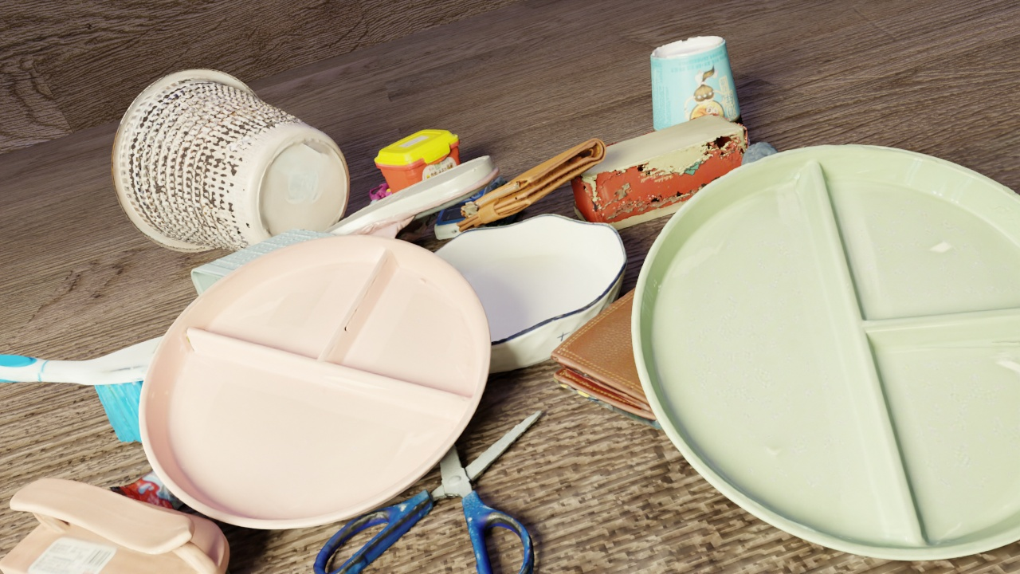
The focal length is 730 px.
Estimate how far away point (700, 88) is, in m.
0.750
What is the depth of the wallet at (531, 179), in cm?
68.6
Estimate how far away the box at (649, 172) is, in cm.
72.3
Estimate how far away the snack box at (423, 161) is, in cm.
89.1
